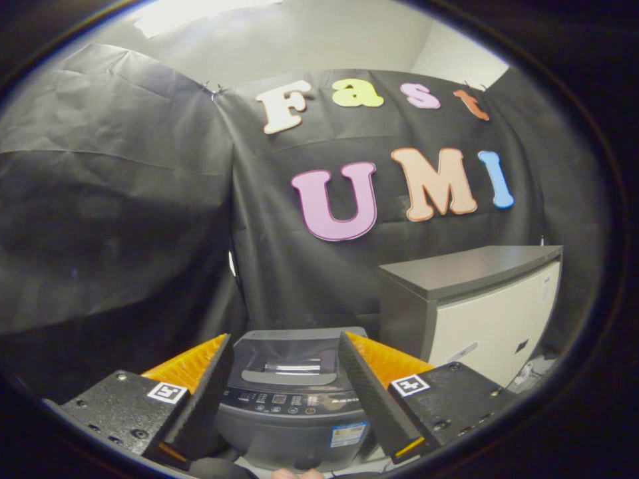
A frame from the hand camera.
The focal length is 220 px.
Of the pair point (154, 255) and point (299, 296), the one farther out is point (299, 296).
Of point (325, 209) and point (286, 360), the more distant from the viewpoint is point (325, 209).
A string stretched from point (299, 296) to point (154, 255) would measure 409mm.
